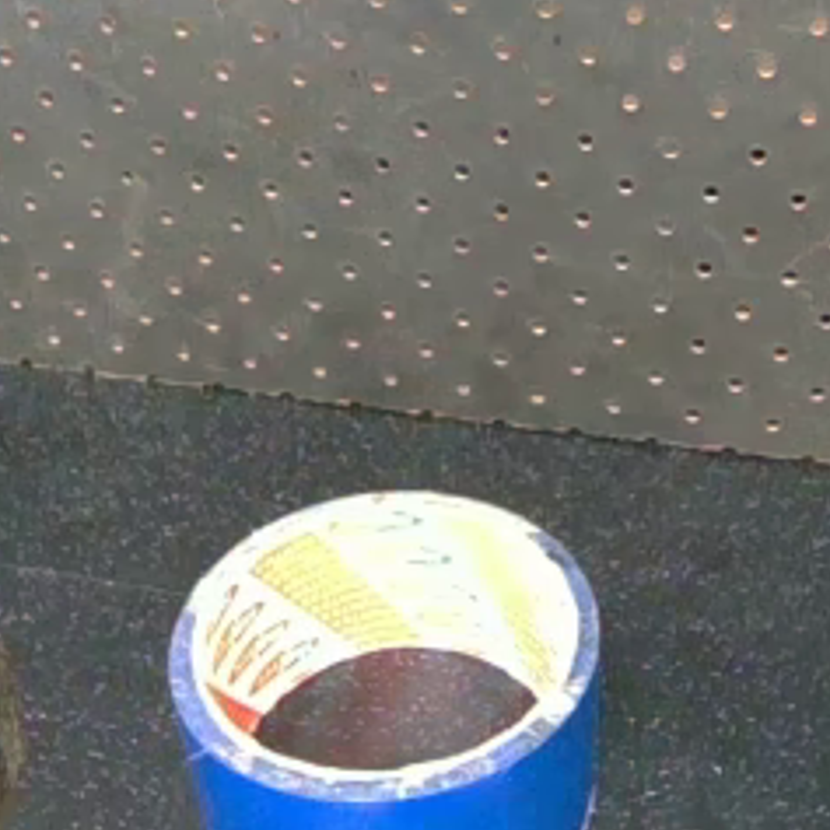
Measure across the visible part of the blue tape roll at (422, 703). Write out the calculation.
Real span: about 8.7 cm
Opposite edges: (176, 703), (597, 703)
Apparent span = 597 - 176 = 421 px
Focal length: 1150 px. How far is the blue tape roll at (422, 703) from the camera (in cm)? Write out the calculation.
Depth = focal length * real span / apparent span = 1150 * 8.7 / 421 = 23.8 cm
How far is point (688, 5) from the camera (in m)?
0.325
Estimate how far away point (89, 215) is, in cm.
39.7
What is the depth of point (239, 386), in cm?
41.5
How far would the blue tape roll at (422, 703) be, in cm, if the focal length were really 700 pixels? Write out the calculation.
Depth = focal length * real span / apparent span = 700 * 8.7 / 421 = 14.5 cm
